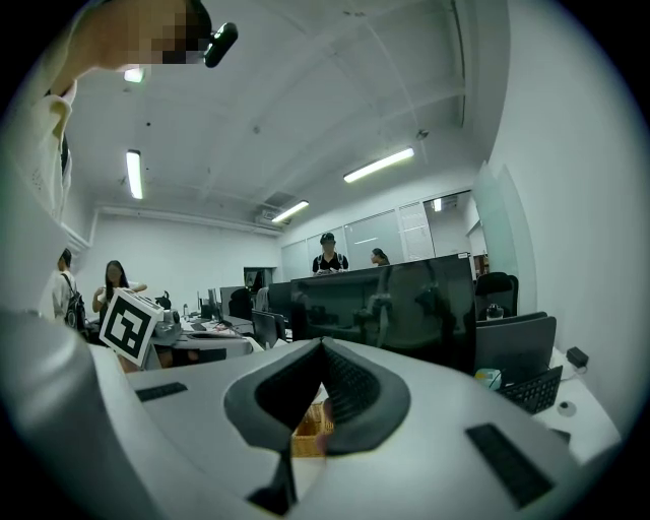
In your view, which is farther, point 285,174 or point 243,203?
point 243,203

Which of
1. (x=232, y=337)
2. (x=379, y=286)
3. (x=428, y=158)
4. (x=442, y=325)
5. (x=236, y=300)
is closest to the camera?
(x=232, y=337)

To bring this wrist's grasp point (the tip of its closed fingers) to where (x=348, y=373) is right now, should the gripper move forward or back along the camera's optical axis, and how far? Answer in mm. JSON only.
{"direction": "back", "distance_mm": 31}

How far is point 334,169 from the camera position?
9.743 feet

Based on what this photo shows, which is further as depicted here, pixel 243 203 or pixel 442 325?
pixel 243 203

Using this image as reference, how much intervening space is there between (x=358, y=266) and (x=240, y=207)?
3.444 meters

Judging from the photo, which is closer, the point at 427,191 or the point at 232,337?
the point at 232,337

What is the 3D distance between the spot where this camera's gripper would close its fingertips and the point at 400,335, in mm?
345

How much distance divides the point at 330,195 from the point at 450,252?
271.9cm

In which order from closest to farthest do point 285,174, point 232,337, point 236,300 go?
point 232,337
point 236,300
point 285,174

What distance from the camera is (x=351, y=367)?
0.074m

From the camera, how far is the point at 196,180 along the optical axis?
236.8cm

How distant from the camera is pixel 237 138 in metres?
1.799

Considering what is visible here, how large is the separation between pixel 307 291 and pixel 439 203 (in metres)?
2.860

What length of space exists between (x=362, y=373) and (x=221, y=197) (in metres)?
4.276

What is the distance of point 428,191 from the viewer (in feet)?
7.112

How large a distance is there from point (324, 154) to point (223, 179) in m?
2.103

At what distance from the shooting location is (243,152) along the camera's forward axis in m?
2.151

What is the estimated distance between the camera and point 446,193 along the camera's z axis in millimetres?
1987

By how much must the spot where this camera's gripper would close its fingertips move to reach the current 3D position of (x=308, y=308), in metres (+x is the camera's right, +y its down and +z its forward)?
(-0.051, 0.115, 0.448)

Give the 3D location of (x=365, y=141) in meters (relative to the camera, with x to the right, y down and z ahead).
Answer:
(0.732, -2.154, 2.254)

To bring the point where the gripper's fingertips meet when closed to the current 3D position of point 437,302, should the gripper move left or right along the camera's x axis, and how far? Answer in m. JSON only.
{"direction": "right", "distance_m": 0.277}

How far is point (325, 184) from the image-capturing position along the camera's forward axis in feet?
11.278

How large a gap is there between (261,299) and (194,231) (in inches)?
102.59

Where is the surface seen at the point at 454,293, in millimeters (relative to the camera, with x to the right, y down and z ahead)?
(303, 69, 290)

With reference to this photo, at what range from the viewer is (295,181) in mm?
3205

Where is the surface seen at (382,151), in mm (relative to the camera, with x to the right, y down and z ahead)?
(1123, -2136, 2460)
